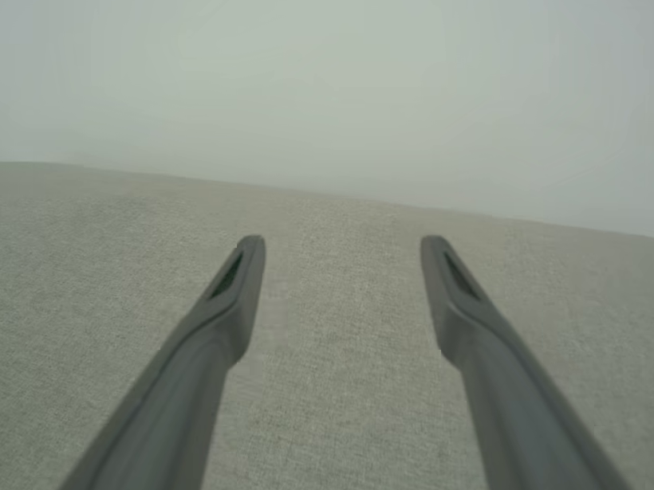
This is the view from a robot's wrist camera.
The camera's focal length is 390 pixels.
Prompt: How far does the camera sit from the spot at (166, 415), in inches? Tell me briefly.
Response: From the lens, the spot at (166, 415) is about 2.5 inches away.

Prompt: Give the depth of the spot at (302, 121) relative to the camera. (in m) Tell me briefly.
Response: In this image, the depth of the spot at (302, 121) is roughly 0.613 metres.

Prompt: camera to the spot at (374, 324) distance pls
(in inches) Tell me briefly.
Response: The spot at (374, 324) lies at roughly 11.2 inches from the camera.

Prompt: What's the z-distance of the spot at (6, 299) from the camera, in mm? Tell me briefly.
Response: Relative to the camera, the spot at (6, 299) sits at a depth of 307 millimetres.

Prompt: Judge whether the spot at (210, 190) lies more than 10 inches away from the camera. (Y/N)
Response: Y

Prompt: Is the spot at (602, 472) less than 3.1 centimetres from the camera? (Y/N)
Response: N

